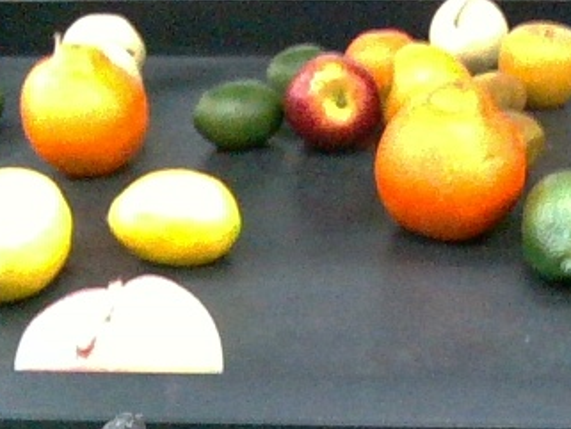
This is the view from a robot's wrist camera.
What does the lemon measure across? Round it. 8 centimetres
How far is the rounder yellow fruit from me, looking through this camera? Round it. 39 centimetres
How far does the camera sit from the shelf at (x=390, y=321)? Round it. 40 centimetres
Can you tell how far the lemon is from the camera? Round it. 43 centimetres
